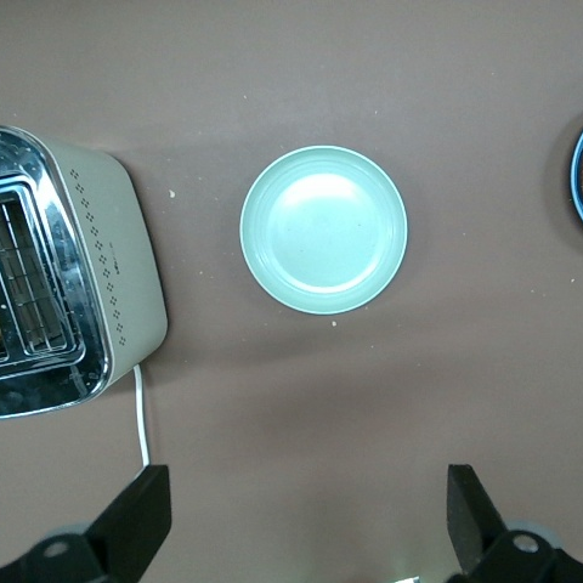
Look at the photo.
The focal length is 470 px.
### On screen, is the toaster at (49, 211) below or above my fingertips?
Above.

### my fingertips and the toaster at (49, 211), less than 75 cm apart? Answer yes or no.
Yes.

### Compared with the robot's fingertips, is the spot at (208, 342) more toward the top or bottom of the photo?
Top.

